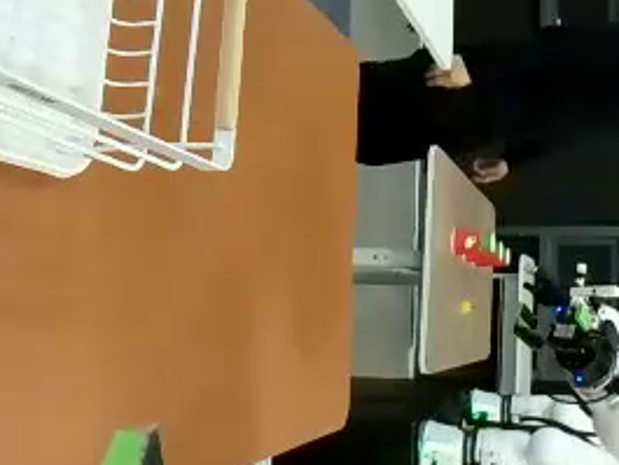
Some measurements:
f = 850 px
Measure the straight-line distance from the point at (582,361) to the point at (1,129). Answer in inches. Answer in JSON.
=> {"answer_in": 35.5}
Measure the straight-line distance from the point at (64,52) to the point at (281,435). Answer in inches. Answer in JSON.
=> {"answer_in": 23.0}
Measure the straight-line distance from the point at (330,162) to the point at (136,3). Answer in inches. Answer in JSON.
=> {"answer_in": 21.1}
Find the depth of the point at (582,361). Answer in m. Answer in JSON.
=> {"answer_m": 1.166}
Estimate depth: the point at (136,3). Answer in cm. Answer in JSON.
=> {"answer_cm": 70.3}
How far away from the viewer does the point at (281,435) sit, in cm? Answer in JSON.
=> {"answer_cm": 102.6}
